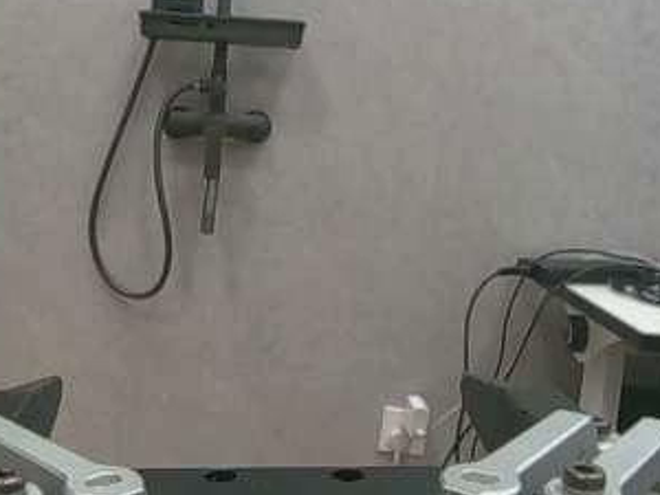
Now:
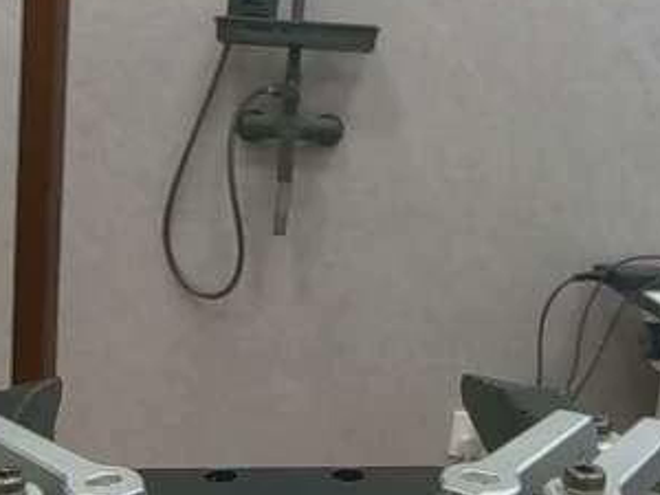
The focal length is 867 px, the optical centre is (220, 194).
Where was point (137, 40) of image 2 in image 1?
[60, 35]
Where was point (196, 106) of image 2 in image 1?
[122, 103]
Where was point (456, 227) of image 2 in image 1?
[384, 223]
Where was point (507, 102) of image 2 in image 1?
[432, 98]
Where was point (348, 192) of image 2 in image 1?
[276, 189]
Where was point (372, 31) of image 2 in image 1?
[299, 27]
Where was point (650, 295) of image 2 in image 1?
[572, 289]
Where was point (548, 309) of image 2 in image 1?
[475, 303]
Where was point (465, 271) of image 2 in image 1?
[393, 267]
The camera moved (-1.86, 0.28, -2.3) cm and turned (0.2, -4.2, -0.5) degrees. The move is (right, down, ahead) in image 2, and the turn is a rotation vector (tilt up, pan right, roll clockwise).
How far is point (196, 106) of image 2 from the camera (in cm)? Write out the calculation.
Same point in image 1: (122, 103)
Lens distortion: small
With the camera's turn undone = (122, 103) rotated by (-0.2, 4.2, 0.5) degrees = (187, 106)
Shift in x = 187 − 196 = -9 px, too small to triangulate
Depth ≈ 160.2 cm
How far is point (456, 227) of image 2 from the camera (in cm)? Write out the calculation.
Same point in image 1: (384, 223)
Lens distortion: small
With the camera's turn undone = (384, 223) rotated by (-0.2, 4.2, 0.5) degrees = (451, 228)
Shift in x = 451 − 456 = -5 px, too small to triangulate
Depth ≈ 158.6 cm
